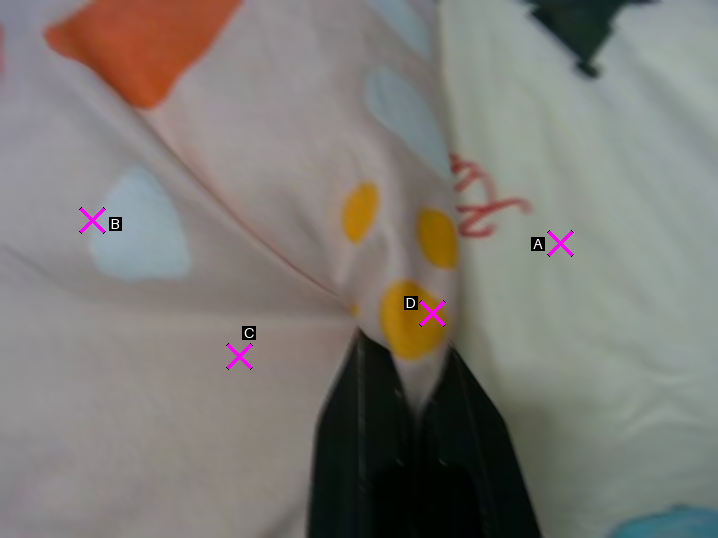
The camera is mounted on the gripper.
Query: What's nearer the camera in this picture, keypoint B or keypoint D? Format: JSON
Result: {"result": "keypoint D"}
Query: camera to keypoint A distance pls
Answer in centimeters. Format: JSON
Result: {"result_cm": 27}
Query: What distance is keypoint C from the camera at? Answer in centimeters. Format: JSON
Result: {"result_cm": 11}
